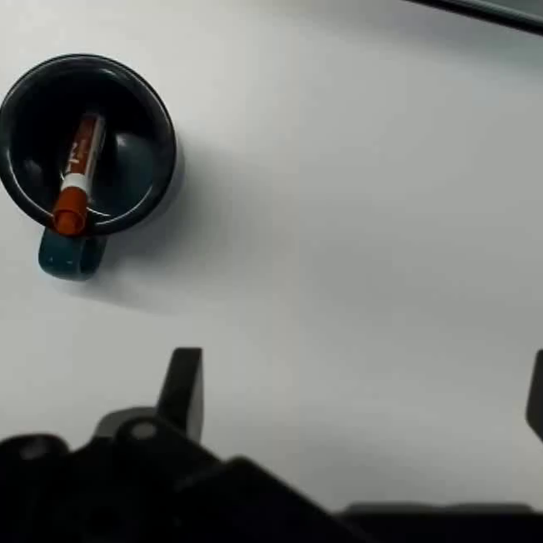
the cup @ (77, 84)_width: 102 mm.
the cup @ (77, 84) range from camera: 366 mm.
